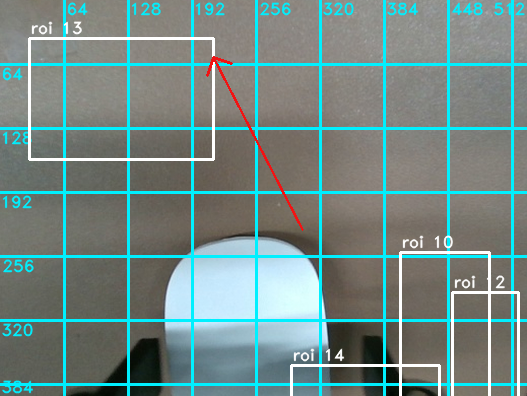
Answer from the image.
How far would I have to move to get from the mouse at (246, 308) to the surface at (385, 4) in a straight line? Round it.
12 cm
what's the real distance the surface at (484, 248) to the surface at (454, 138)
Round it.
5 cm
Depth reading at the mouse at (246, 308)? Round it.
14 cm
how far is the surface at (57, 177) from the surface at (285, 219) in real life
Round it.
8 cm
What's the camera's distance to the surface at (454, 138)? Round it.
14 cm
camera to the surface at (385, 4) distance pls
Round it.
13 cm
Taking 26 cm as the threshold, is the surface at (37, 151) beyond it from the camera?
no
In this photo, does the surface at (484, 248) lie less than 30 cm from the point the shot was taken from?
yes
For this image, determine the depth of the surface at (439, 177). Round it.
14 cm
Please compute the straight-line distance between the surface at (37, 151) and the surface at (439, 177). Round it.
15 cm
